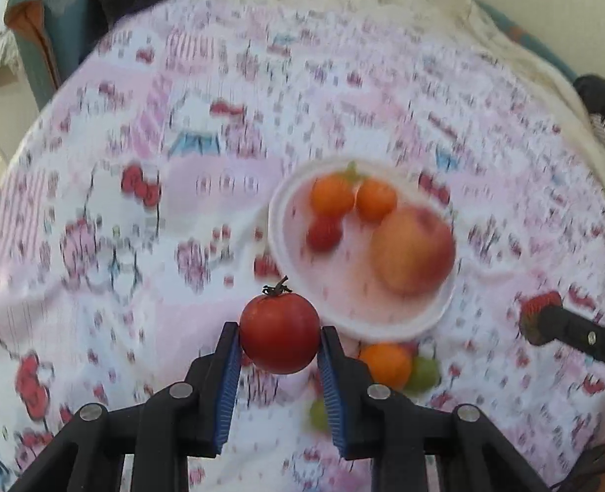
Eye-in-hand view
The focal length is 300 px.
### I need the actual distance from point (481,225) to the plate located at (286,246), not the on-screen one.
around 10.0 inches

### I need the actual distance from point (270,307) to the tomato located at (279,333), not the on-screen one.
around 0.4 inches

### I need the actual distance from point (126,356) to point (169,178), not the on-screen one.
around 6.3 inches

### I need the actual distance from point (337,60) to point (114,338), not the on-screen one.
around 20.5 inches

